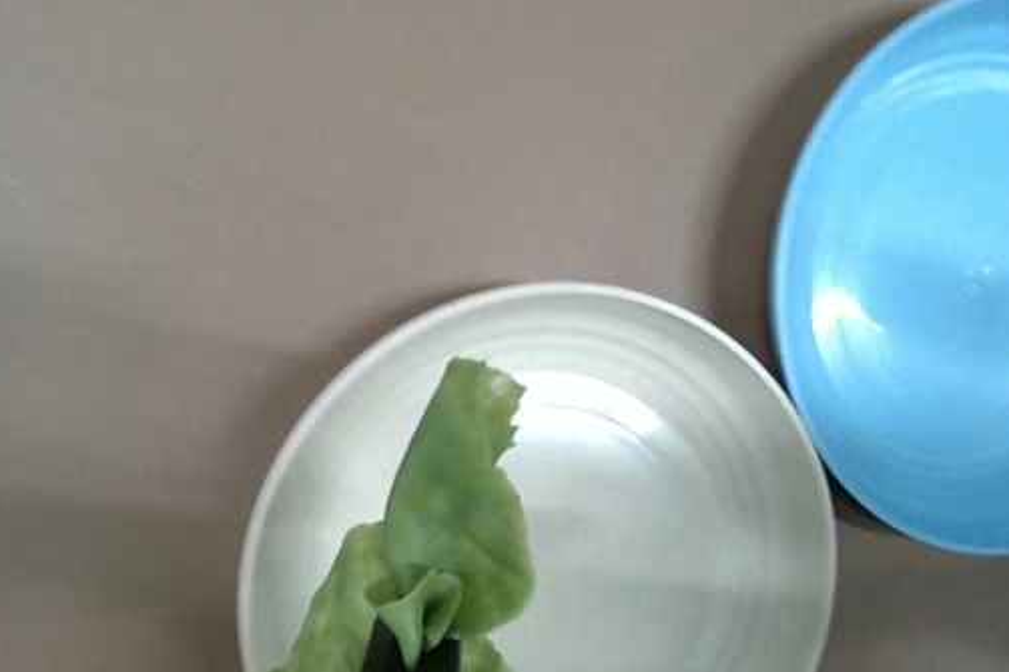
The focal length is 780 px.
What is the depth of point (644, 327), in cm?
24.6
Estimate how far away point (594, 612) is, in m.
0.27
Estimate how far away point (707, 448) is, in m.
0.27
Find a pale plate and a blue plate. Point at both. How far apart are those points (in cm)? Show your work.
Pale plate: at (662, 464), depth ≈ 26.8 cm
Blue plate: at (937, 257), depth ≈ 28.5 cm
Offset across the image ≈ 13.0 cm
Depth offset = 28.5 - 26.8 = 1.7 cm
Total distance = √(offset across the image² + depth offset²) = √(13.0² + 1.7²) = 13.1 cm
